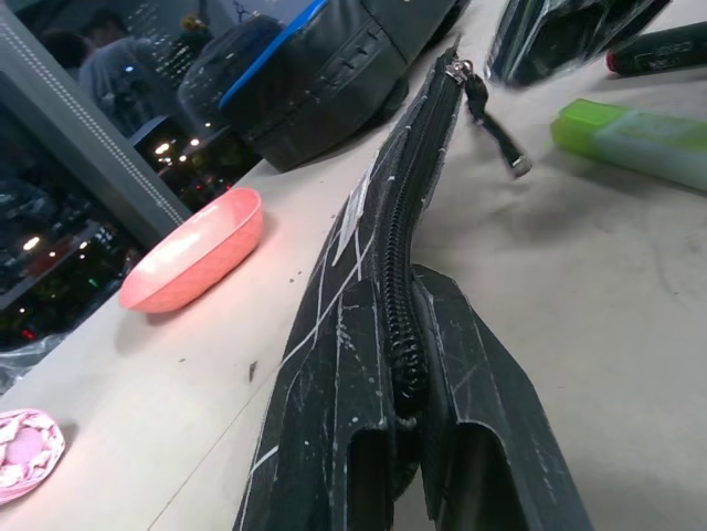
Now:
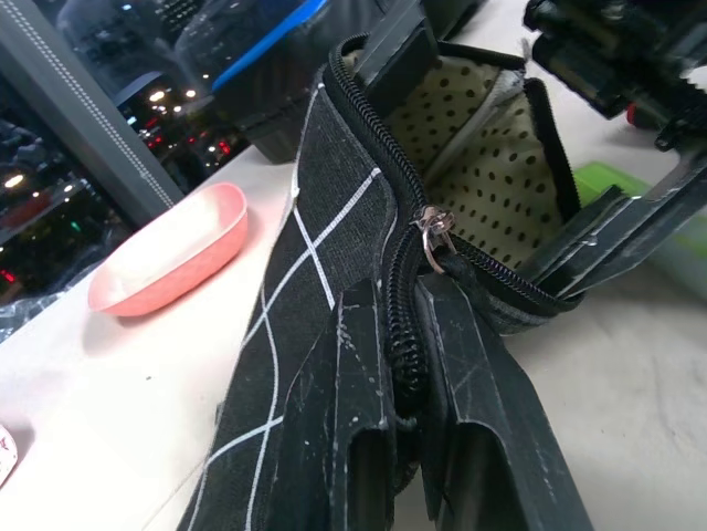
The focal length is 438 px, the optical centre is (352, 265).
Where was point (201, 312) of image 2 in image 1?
[226, 301]
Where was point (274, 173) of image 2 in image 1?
[283, 179]
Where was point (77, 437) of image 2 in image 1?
[120, 421]
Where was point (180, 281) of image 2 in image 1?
[204, 275]
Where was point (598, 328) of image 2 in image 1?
[598, 230]
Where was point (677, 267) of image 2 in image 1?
[666, 166]
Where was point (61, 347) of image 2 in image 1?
[95, 355]
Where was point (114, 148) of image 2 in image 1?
[130, 179]
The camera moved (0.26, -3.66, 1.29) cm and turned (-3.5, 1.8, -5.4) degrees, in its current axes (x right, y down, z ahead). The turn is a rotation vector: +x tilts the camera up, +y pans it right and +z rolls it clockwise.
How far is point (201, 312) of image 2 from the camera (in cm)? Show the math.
Match in image 1: (226, 301)
Lens distortion: small
With the camera's turn undone = (226, 301) rotated by (3.5, -1.8, 5.4) degrees = (210, 262)
Disparity in y = 262 − 312 = -50 px
Pixels from centre = 262 − 265 = -3 px
Depth = (focal length × move down − pixels from centre × move ahead) ÷ disparity = (438 × (-3.66) − (-3) × 1.29) ÷ (-50) = (-1603.08 − (-3.87)) ÷ (-50) = -1599.21 ÷ (-50) = 32.0 cm
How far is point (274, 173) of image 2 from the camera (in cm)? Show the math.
Match in image 1: (283, 179)
Lens distortion: small
With the camera's turn undone = (283, 179) rotated by (3.5, -1.8, 5.4) degrees = (278, 143)
Disparity in y = 143 − 173 = -30 px
Pixels from centre = 143 − 265 = -122 px
Depth = (focal length × move down − pixels from centre × move ahead) ÷ disparity = (438 × (-3.66) − (-122) × 1.29) ÷ (-30) = (-1603.08 − (-157.38)) ÷ (-30) = -1445.7 ÷ (-30) = 48.2 cm
